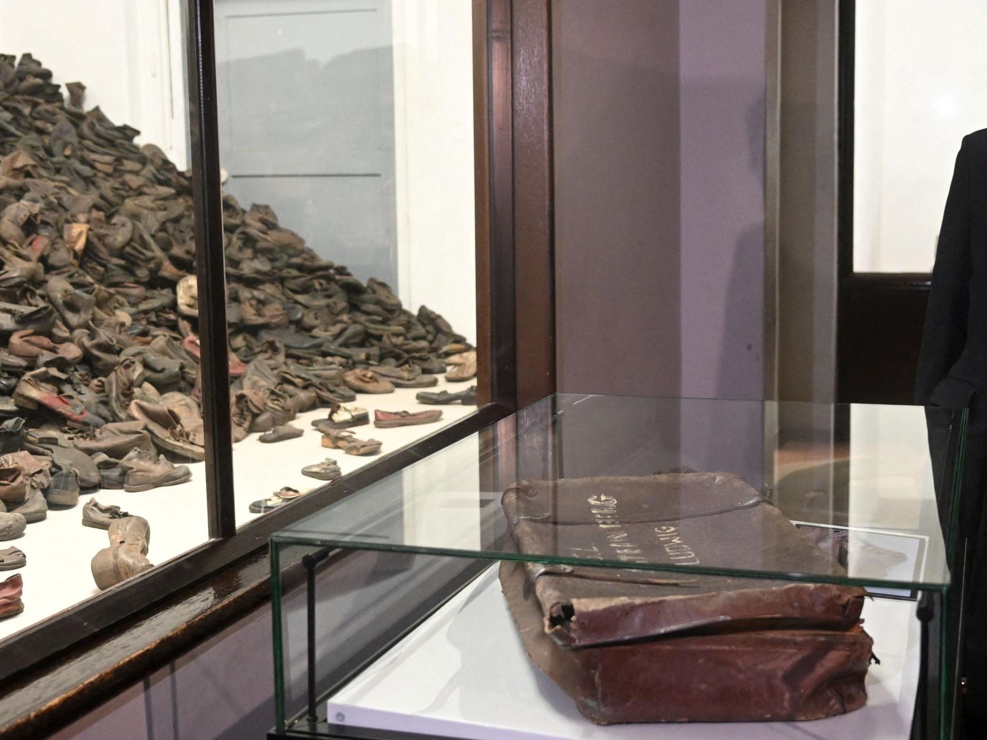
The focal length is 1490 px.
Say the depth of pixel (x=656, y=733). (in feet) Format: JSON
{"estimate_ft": 6.3}

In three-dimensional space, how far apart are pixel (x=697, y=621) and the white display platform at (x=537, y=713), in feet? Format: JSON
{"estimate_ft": 0.9}

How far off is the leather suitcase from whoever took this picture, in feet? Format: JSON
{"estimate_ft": 6.1}

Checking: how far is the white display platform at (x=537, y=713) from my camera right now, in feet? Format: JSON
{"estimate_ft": 6.5}

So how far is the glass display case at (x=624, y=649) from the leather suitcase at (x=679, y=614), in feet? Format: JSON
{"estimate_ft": 0.3}

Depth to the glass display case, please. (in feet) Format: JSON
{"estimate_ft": 6.2}

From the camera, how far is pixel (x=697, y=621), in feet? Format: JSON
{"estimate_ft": 6.1}

